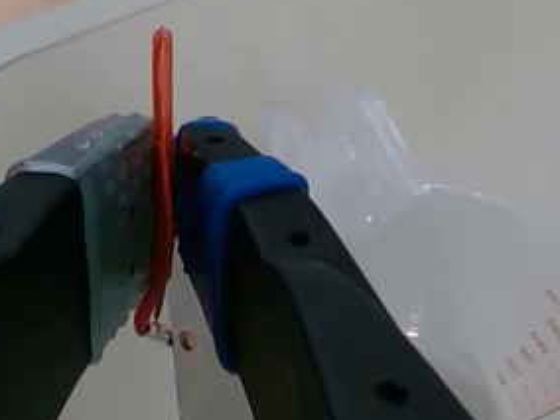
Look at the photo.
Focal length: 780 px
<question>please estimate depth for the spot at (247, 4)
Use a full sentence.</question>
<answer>The range from the camera to the spot at (247, 4) is 31.8 centimetres.</answer>
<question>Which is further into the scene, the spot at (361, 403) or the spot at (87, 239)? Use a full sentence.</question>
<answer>For the spot at (361, 403) versus the spot at (87, 239), the deeper object is the spot at (87, 239).</answer>
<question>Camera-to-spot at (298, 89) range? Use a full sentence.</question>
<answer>The camera depth at the spot at (298, 89) is 30.4 centimetres.</answer>
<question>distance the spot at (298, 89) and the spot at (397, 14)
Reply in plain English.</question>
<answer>Straight-line distance, the spot at (298, 89) to the spot at (397, 14): 5.6 centimetres.</answer>
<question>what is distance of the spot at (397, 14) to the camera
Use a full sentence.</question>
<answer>The spot at (397, 14) appears at a camera distance of 32.0 centimetres.</answer>
